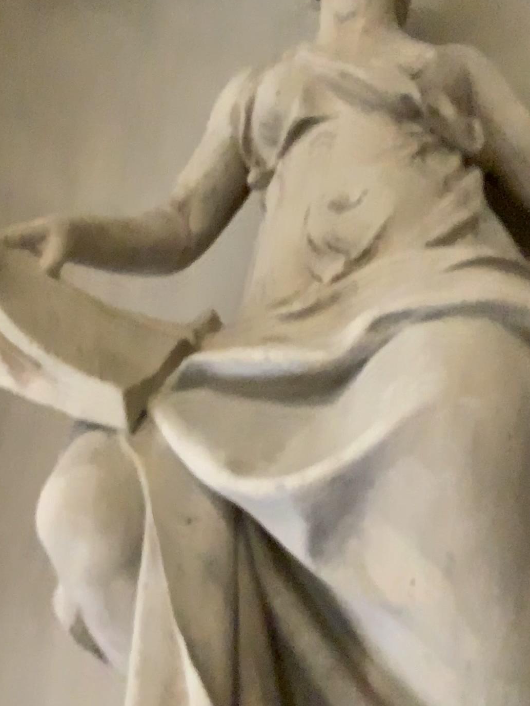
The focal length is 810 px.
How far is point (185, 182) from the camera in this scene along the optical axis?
2285 millimetres

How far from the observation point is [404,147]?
6.47ft

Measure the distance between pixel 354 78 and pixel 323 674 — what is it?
1474mm

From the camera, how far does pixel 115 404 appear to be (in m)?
1.41

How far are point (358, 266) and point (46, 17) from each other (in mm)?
2145

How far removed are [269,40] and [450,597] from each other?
2.70 m

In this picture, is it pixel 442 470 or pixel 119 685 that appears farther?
pixel 119 685

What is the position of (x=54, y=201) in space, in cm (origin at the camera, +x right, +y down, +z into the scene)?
(-77, -55, 291)

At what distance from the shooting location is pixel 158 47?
323 cm

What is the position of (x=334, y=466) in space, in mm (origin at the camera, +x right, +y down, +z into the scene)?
(91, 147, 1055)

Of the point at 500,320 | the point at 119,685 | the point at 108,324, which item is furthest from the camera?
the point at 108,324

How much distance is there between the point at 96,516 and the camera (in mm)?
1302

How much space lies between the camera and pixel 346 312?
1462mm

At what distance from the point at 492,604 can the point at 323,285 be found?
894mm

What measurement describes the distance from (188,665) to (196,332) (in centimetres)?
72

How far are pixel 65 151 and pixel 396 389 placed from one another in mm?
2273

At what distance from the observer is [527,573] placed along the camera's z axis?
1052mm

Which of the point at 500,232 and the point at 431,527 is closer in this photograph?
the point at 431,527

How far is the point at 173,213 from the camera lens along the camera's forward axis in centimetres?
221

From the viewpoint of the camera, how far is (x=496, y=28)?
2770 millimetres

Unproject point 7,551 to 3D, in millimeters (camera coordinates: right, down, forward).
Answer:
(-781, 602, 2446)

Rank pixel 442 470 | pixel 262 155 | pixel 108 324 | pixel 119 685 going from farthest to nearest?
pixel 262 155 > pixel 108 324 > pixel 119 685 > pixel 442 470
